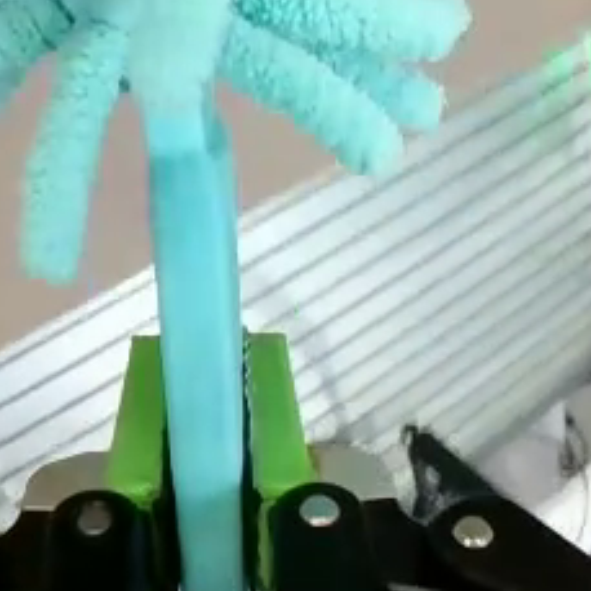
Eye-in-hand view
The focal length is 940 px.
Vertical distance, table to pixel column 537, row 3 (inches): 0.0
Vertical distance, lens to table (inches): 14.8
